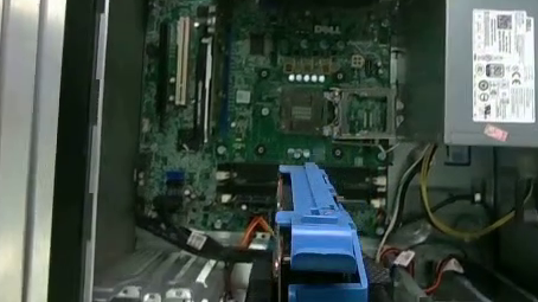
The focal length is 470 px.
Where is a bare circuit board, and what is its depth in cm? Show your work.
Position in the image: (301, 92)
Edges: (143, 102), (396, 118)
Apparent size = sqrt((396 - 143)**2 + (118 - 102)**2) = 254 px
Actual size ~ 24.7 cm
Depth = focal length * actual size / apparent size = 470 * 24.7 / 254 = 45.7 cm
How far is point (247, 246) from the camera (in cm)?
40.9
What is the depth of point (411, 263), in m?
0.376
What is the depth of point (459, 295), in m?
0.342
